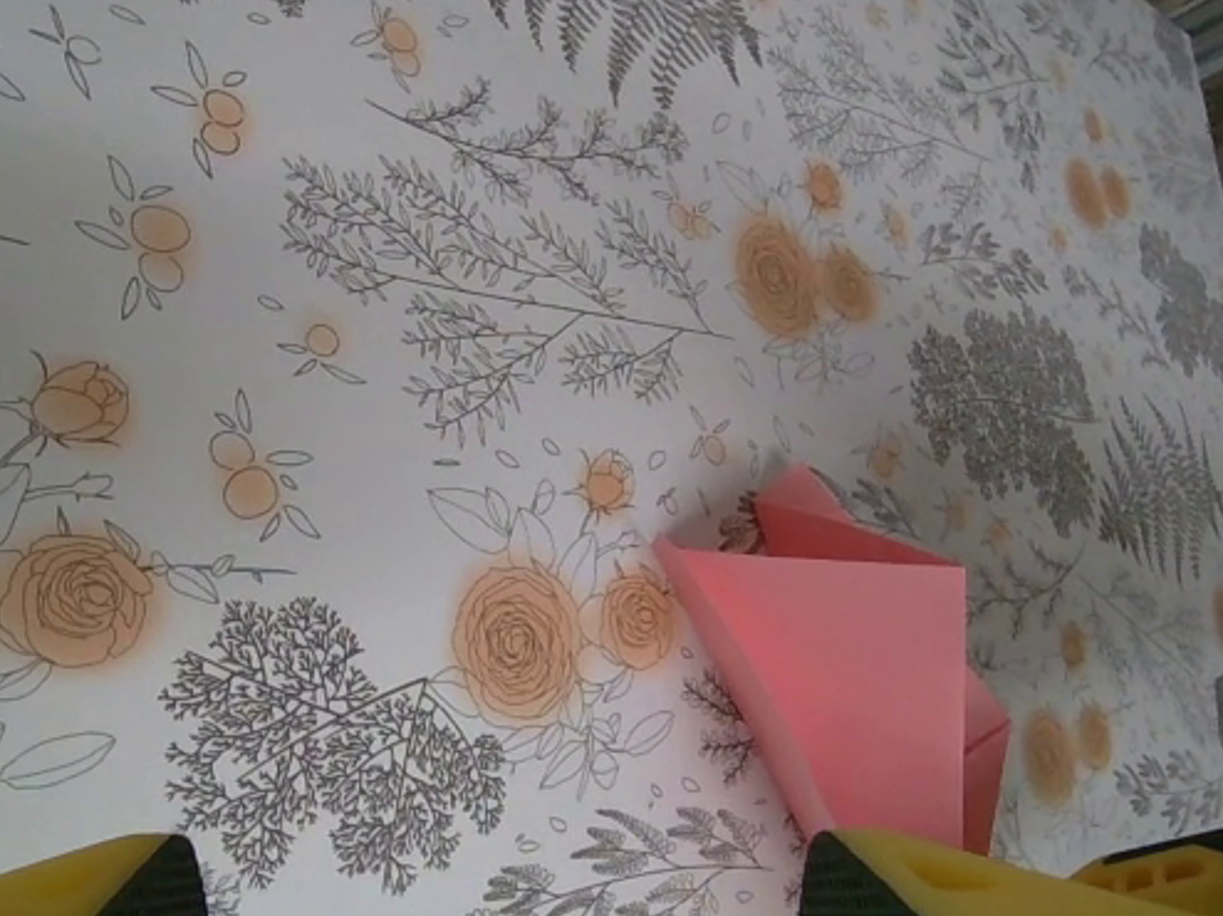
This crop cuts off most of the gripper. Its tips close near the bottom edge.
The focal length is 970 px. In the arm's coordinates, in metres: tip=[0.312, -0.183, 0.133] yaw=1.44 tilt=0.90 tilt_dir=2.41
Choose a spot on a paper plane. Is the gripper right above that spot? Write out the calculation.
Paper plane: pixel (845, 672)
Spot straight below the gripper: (152, 830)
Gap right in the picture: about 0.159 m
Gap up in the picture: about 0.034 m
Picture right, in the arm's axes = (cos(yaw), sin(yaw)) = (cos(1.44), sin(1.44)) = (0.130, 0.991)
Picture up, in the arm's axes = (-sin(yaw), cos(yaw)) = (-0.991, 0.130)
Move = gap right * picture right + gap up * picture up = 0.159 * (0.130, 0.991) + 0.034 * (-0.991, 0.130) = (-0.013, 0.162) m
Target = tip + move = (0.312, -0.183) + (-0.013, 0.162) = (0.299, -0.021) m
Distance to move = sqrt((-0.013)^2 + 0.162^2) = 0.163 m
Lined up (within 0.02 m)? 0.163 >= 0.02, so no
